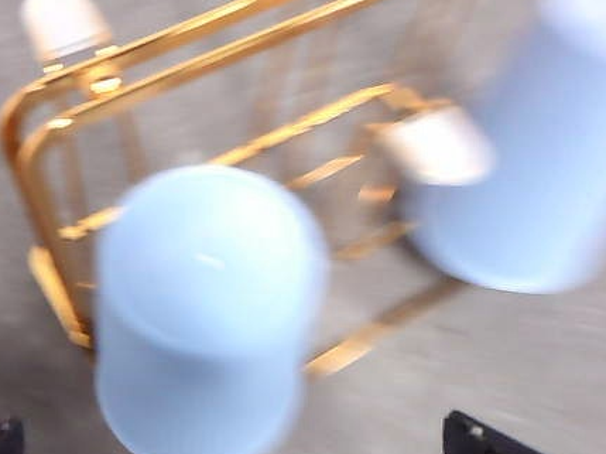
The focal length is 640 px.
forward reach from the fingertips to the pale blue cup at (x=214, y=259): 5.2 centimetres
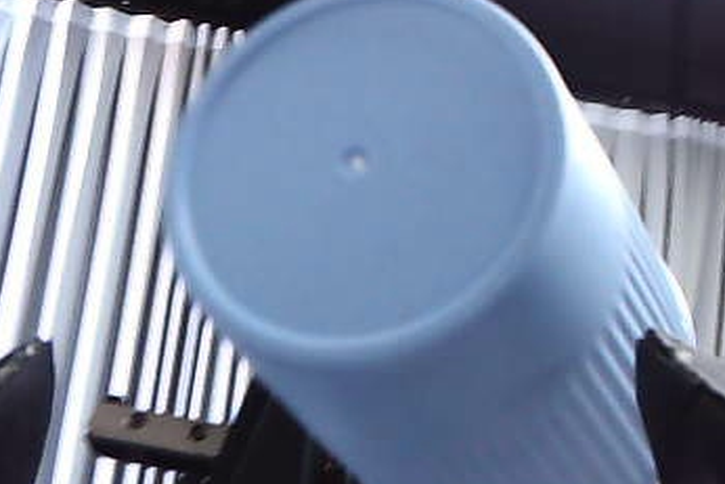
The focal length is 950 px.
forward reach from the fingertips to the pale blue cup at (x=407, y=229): 2.2 centimetres
